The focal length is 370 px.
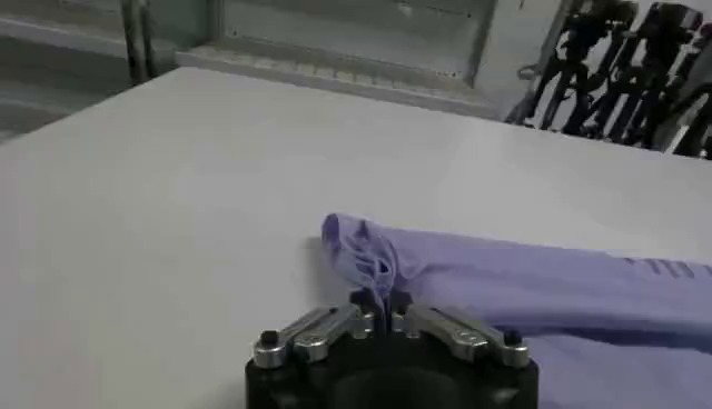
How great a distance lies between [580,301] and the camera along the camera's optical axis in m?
0.242

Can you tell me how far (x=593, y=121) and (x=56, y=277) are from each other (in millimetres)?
1423

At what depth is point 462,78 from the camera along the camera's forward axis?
135.5cm

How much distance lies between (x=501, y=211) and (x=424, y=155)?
134mm

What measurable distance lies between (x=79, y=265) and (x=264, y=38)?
124.8cm

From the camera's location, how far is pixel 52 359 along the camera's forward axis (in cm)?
16.8

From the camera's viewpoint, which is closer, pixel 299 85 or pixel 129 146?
pixel 129 146

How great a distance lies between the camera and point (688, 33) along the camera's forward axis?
3.633ft

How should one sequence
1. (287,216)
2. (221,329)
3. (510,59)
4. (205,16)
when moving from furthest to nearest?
(510,59) → (205,16) → (287,216) → (221,329)

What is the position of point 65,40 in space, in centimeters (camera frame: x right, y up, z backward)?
(-74.6, 43.1, -93.2)

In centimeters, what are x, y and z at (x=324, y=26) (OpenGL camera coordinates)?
(-11.4, 63.4, -126.5)

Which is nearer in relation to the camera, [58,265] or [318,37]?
[58,265]

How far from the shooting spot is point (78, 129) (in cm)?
35.9

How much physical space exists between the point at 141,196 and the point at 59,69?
143.9cm

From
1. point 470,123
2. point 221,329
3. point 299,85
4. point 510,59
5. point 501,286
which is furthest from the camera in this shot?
point 510,59

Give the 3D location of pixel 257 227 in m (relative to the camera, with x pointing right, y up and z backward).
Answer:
(-0.076, -0.014, -0.280)

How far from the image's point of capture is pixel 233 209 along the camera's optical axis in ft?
0.964

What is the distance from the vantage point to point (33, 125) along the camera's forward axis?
48.98 inches

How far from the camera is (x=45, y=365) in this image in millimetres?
166

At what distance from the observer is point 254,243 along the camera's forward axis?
26.3cm

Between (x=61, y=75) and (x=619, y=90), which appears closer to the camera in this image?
(x=619, y=90)

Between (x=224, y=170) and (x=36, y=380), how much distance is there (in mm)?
217

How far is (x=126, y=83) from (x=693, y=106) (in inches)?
80.31
